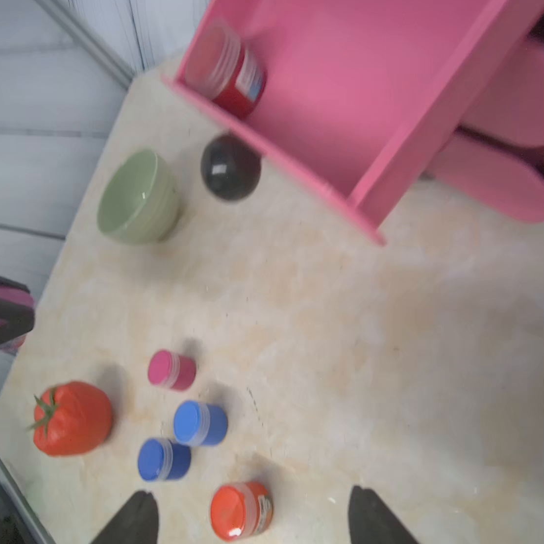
The range from the camera to the orange-red can seen at (x=239, y=512) is 21.1 centimeters.
Measured end to end, the orange-red can seen at (x=239, y=512) is approximately 4.4 centimeters.
